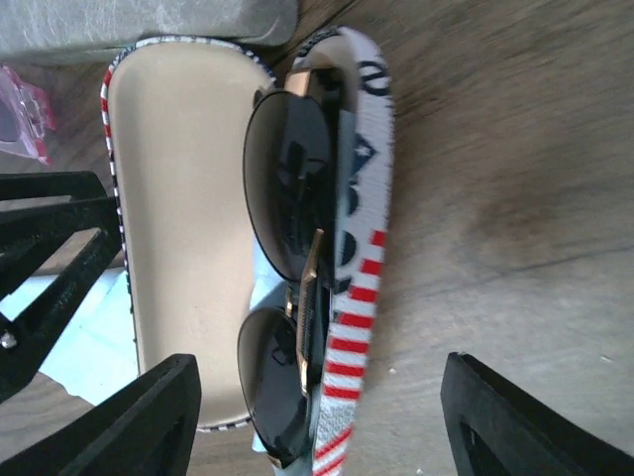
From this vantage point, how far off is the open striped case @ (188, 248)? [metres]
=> 0.158 meters
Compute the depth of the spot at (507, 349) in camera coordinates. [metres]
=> 0.137 meters
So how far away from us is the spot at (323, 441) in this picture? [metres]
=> 0.117 meters
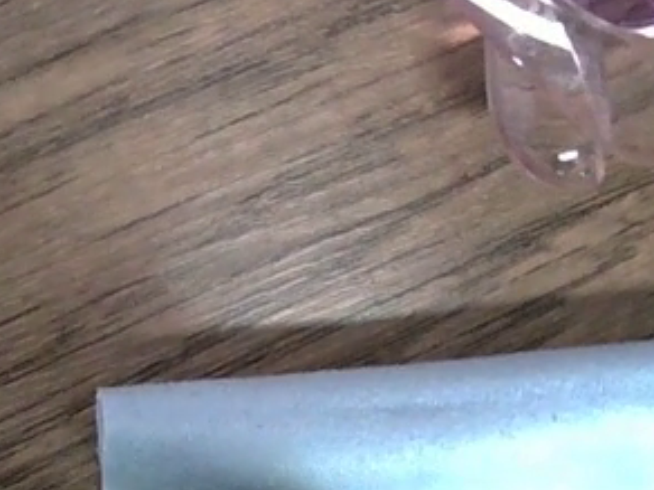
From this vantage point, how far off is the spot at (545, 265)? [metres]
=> 0.103 meters
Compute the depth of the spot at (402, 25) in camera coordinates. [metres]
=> 0.090 meters
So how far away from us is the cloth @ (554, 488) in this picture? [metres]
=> 0.104 meters
